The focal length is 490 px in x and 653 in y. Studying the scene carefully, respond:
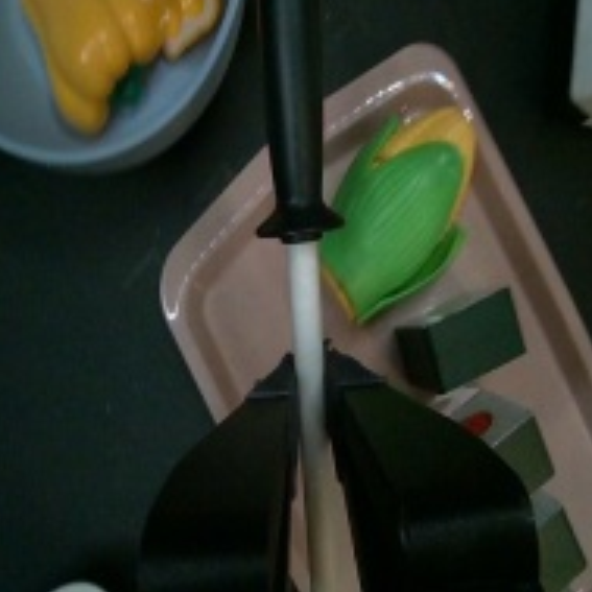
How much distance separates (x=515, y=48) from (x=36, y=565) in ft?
1.02

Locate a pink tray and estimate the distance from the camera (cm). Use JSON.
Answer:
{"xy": [571, 427], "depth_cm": 25.5}

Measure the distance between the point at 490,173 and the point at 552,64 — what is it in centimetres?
6.6

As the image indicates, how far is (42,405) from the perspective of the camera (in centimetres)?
23.9

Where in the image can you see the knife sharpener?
(299, 239)

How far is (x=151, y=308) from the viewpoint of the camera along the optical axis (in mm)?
241

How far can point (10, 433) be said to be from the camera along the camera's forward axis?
9.40 inches

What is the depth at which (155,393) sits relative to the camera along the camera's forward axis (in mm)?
241

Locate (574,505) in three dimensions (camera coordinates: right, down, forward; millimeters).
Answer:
(147, 83, 255)

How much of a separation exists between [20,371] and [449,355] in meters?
0.20

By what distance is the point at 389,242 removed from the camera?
207mm

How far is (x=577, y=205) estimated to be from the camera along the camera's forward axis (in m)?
0.26

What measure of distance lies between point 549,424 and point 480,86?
0.14 m

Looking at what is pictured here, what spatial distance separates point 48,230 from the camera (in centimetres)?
23.9

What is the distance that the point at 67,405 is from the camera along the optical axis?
0.787 ft

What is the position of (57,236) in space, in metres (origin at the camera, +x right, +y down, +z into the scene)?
(-0.116, -0.022, 0.240)
